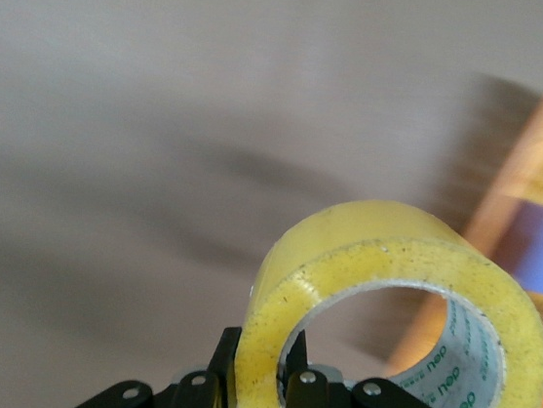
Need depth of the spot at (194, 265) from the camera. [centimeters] 37.5 cm
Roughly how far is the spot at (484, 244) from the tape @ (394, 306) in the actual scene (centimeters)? 10.6 cm
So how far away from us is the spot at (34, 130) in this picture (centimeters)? 37.3 cm
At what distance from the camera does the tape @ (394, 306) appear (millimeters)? 351 mm
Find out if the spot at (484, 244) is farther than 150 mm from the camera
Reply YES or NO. YES
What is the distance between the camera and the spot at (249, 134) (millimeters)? 348 mm
